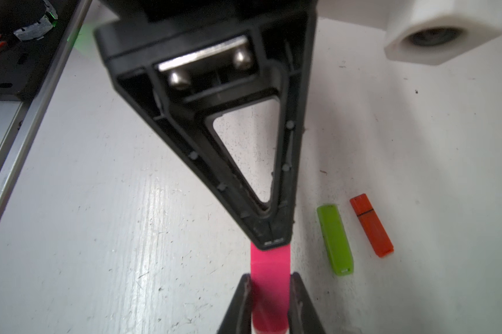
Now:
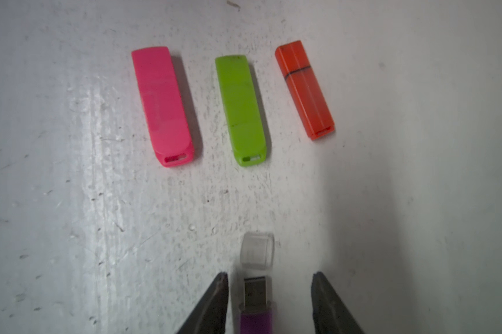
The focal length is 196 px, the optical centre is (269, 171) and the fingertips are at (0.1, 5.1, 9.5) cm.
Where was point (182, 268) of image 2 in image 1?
out of view
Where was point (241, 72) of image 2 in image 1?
[334, 215]
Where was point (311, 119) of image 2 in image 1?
[377, 243]
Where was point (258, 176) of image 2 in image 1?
[347, 281]
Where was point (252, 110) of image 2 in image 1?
[343, 239]
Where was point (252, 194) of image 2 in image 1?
[343, 295]
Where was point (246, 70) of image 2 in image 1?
[337, 213]
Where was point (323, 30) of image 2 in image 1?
[376, 182]
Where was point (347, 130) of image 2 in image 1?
[402, 249]
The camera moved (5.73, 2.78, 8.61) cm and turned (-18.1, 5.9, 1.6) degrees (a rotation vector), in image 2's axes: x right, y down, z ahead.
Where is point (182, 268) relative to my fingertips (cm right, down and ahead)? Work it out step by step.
Same point in image 1: out of view, so can't triangulate
Estimated depth ~ 10.2 cm
Right of the camera ~ -4.6 cm
Down from the camera ~ 4.7 cm
Offset = (right, down, depth) - fingertips = (-4.6, 4.7, 10.2) - (0.1, 5.1, 9.5) = (-4.7, -0.4, 0.7) cm
Is that point where the fingertips would close? maybe
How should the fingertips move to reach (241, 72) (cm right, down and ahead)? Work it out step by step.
Same point in image 1: (334, 215)
Lens distortion: small, but non-square pixels can throw off triangulation
Estimated depth ~ 10.9 cm
Right of the camera ~ -1.6 cm
Down from the camera ~ -5.1 cm
Offset = (right, down, depth) - fingertips = (-1.6, -5.1, 10.9) - (0.1, 5.1, 9.5) = (-1.7, -10.2, 1.4) cm
Is that point where the fingertips would close? no
